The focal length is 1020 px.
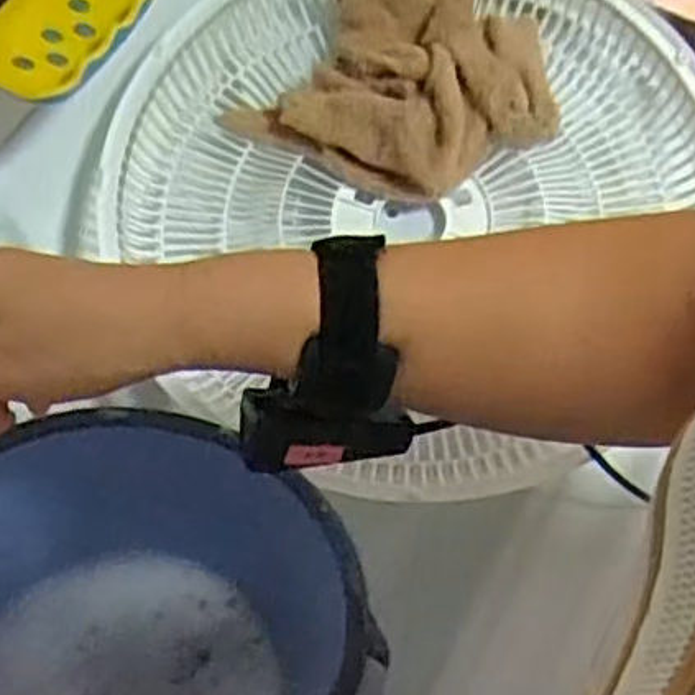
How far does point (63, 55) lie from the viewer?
0.566m

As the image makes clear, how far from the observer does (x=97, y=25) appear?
0.581m

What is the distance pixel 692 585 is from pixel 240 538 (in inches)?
14.63

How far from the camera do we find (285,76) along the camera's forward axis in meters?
0.719

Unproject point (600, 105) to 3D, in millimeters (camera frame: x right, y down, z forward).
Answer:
(167, -159, 690)

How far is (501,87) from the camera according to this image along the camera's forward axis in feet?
2.143

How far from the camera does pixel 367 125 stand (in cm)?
65.7

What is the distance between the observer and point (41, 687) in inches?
23.14

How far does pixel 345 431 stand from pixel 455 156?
0.285m

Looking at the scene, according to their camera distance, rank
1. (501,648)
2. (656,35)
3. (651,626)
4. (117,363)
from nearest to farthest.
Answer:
(651,626) < (117,363) < (501,648) < (656,35)

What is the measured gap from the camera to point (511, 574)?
0.622 m

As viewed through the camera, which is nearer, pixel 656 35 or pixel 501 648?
pixel 501 648

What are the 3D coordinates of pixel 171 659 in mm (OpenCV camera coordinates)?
(-105, 187, 601)

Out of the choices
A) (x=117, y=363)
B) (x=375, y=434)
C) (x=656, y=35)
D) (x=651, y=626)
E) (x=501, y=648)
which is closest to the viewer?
(x=651, y=626)

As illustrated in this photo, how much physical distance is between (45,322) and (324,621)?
31.6cm

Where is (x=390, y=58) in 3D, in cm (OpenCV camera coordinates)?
(2.7, -18.1, 65.5)

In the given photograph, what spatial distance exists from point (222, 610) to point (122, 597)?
61 mm

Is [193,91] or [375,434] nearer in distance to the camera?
[375,434]

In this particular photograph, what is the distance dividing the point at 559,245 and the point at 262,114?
1.190 feet

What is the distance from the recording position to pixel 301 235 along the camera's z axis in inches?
27.55

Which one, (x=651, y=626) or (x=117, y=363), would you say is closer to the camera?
(x=651, y=626)

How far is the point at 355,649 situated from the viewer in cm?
49.1

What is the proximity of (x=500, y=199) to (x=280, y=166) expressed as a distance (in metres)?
0.147
